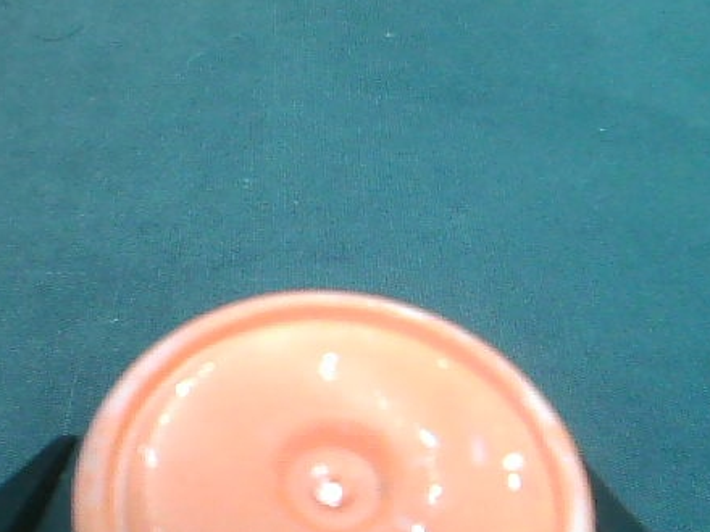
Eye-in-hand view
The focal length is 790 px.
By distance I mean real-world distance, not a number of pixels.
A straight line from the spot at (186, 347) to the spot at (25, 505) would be 2.5 cm long.
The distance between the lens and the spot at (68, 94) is 58.0 cm.
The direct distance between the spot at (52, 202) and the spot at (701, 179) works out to 41.1 cm.
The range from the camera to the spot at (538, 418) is 8.9 cm.
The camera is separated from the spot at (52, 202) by 51.4 cm.
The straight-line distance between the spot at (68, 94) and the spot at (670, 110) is 42.2 cm.
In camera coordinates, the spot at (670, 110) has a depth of 55.1 cm.
